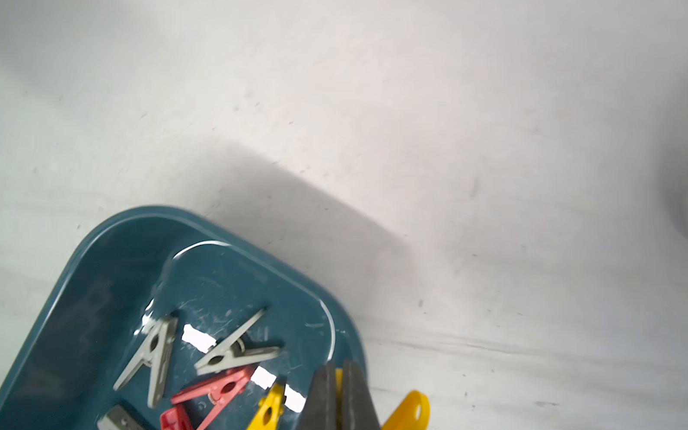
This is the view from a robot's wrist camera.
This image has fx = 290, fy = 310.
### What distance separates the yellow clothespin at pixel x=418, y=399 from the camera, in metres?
0.106 metres.

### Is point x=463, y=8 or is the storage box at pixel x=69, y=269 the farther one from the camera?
Point x=463, y=8.

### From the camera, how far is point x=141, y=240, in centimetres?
17.6 centimetres.

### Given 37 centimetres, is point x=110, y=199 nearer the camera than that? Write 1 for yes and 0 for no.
1

